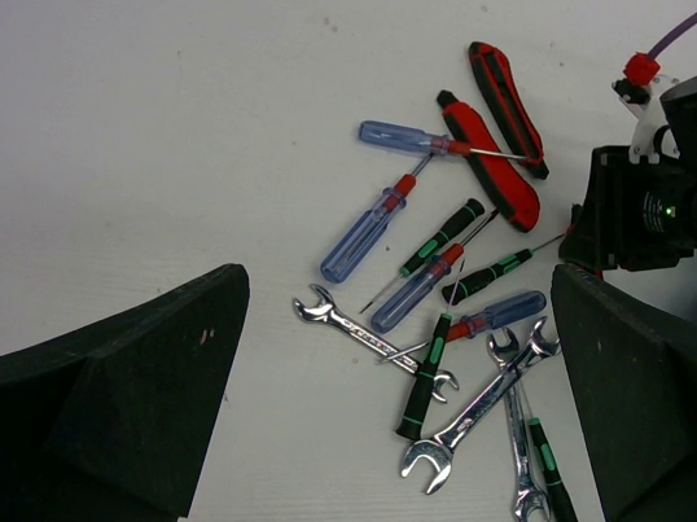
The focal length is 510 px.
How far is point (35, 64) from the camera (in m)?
0.385
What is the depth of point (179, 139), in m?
0.402
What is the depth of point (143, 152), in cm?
39.0
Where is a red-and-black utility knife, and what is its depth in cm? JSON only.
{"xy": [490, 65], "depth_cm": 51.3}
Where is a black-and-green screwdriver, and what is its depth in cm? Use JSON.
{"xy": [473, 283], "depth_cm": 43.3}
